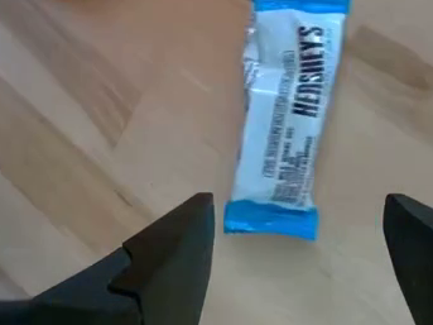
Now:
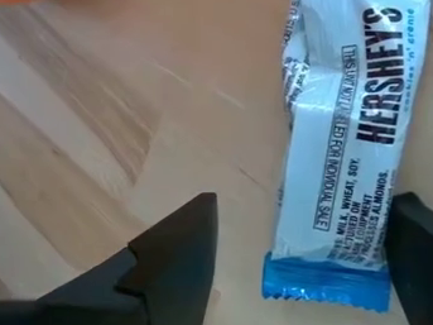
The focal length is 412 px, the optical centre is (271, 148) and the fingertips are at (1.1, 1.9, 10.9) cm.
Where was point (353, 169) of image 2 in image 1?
[290, 134]
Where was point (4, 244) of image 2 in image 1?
out of view
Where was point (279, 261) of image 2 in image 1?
[236, 203]
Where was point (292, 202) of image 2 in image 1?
[246, 159]
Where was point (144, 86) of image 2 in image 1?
[128, 70]
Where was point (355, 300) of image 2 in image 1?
[290, 232]
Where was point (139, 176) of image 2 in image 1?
[118, 141]
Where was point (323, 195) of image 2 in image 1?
[269, 152]
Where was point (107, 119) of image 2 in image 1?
[93, 95]
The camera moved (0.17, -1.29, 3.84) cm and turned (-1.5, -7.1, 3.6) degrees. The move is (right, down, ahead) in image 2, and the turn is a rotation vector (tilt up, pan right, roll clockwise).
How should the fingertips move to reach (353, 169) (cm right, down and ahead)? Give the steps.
In image 1: (290, 134)
Lens distortion: small
With the camera's turn undone = (290, 134) rotated by (1.5, 7.1, -3.6) degrees = (340, 120)
Parallax in y = 120 - 169 = -49 px
Pixels from centre = 120 - 148 = -28 px
Depth = (focal length * move down - pixels from centre * move ahead) / parallax = (412 * (-1.29) - (-28) * 3.84) / (-49) = (-531.48 - (-107.52)) / (-49) = -423.96 / (-49) = 8.7 cm
Right of the camera = (x - centre x) * depth / focal length = (353 - 271) * 8.7 / 412 = 1.7 cm
Down from the camera = (y - centre y) * depth / focal length = (169 - 148) * 8.7 / 412 = 0.4 cm
Offset = (right, down, depth) - fingertips = (1.7, 0.4, 8.7) - (1.1, 1.9, 10.9) = (0.6, -1.5, -2.2) cm
Would closing now pinch that exact spot? no
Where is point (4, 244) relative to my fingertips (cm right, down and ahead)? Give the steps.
In image 1: out of view, so can't triangulate
Depth ~ 18.1 cm
Right of the camera ~ -11.9 cm
Down from the camera ~ 4.3 cm
Offset = (right, down, depth) - fingertips = (-11.9, 4.3, 18.1) - (1.1, 1.9, 10.9) = (-13.0, 2.4, 7.2) cm
Would closing now pinch that exact spot? no
